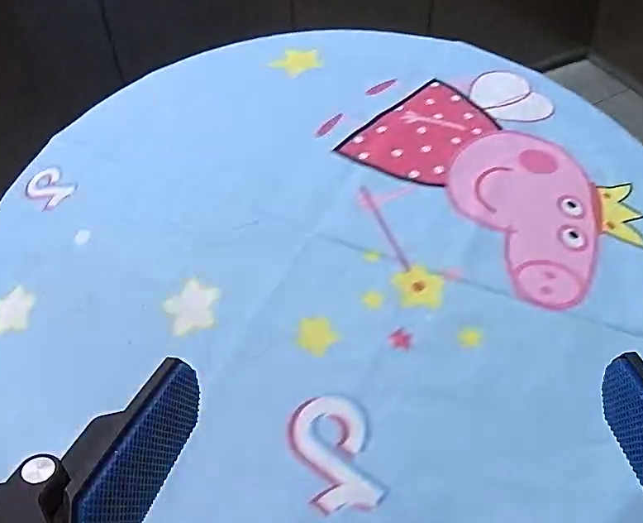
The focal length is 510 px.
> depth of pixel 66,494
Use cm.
7.4 centimeters
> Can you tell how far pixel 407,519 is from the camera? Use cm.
21.3 centimeters
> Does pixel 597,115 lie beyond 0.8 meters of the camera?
nope
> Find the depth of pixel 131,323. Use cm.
29.2 centimeters
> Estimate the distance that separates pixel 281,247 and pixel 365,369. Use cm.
9.8 centimeters
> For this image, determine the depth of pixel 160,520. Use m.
0.220 meters
